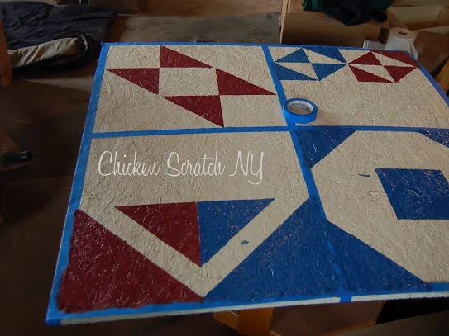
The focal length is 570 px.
Okay, and how long is the blue painter's tape roll at [299, 111]? A rough figure will do. Spell it out.
Eleven centimetres
Next: the painted plywood panel or the blue painter's tape roll at [299, 111], which is closer to the camera?
The painted plywood panel
